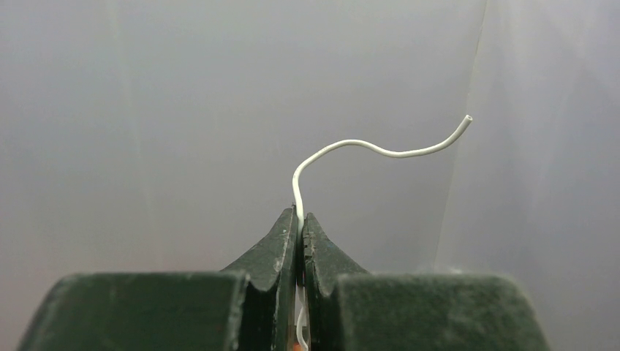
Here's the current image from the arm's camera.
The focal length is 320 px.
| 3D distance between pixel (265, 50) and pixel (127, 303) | 63.7 centimetres |
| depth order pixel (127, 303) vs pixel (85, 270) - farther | pixel (85, 270) |
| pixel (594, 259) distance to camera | 63.7 centimetres |
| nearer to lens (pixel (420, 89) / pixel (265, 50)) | pixel (265, 50) |
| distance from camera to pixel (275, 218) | 74.9 centimetres |
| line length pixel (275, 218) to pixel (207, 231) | 15.7 centimetres |
